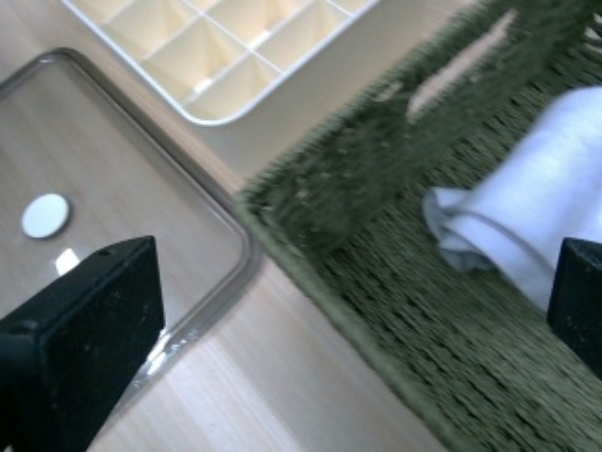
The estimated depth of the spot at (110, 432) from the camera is 0.242 meters.
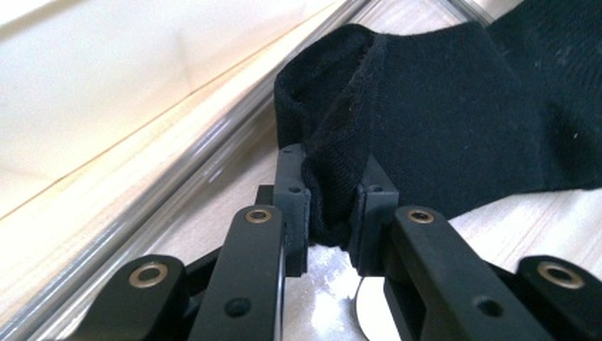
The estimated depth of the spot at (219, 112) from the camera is 0.132 meters.
